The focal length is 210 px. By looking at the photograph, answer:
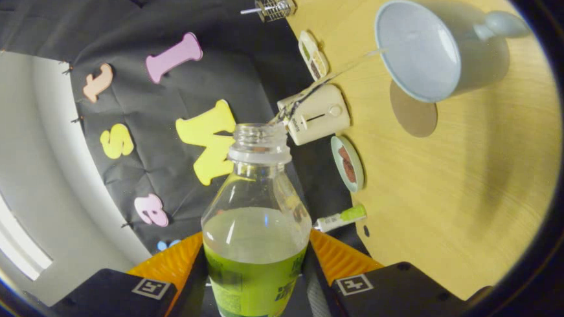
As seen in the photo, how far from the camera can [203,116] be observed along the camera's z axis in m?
0.79

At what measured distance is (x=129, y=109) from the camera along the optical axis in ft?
2.47

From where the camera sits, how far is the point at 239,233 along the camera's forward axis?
0.294ft

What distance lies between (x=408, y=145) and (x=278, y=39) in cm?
63.6

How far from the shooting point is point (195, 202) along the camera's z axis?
0.96 metres

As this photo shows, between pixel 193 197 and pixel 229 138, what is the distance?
0.41m

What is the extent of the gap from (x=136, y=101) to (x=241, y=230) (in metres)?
0.96

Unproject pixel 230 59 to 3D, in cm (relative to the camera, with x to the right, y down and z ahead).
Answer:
(-18.7, -43.2, 69.6)

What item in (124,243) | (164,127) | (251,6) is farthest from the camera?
(124,243)

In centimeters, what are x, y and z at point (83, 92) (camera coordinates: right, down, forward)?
(-110.0, -40.7, 70.5)

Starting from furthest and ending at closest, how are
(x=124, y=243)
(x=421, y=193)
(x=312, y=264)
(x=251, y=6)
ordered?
(x=124, y=243)
(x=251, y=6)
(x=421, y=193)
(x=312, y=264)

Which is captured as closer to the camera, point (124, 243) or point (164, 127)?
point (164, 127)

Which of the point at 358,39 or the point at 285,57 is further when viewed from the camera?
the point at 285,57

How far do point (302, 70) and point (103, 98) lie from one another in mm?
989

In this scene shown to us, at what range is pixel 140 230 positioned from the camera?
1087 millimetres

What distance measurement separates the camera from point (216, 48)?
0.68m

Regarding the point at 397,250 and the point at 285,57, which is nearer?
the point at 397,250

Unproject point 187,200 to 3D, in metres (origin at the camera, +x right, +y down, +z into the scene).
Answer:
(-0.466, 0.255, 0.957)

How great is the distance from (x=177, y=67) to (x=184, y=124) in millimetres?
286

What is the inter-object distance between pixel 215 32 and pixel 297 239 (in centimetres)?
86.3

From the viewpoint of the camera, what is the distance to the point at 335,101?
48.3 centimetres

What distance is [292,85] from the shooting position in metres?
0.73

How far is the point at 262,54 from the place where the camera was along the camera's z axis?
0.68m
